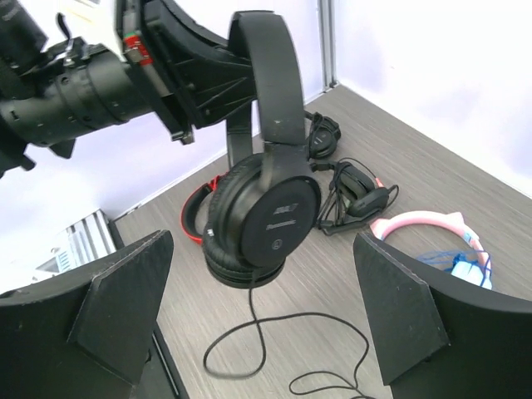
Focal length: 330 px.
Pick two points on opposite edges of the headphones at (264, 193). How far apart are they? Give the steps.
True size ≈ 17.1 cm
Opposite edges: (252, 286), (286, 28)
Size in pixels = √((286 − 252)² + (286 − 28)²) = 260 px
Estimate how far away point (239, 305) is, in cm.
60.0
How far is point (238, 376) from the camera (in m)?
0.530
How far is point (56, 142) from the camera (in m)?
0.260
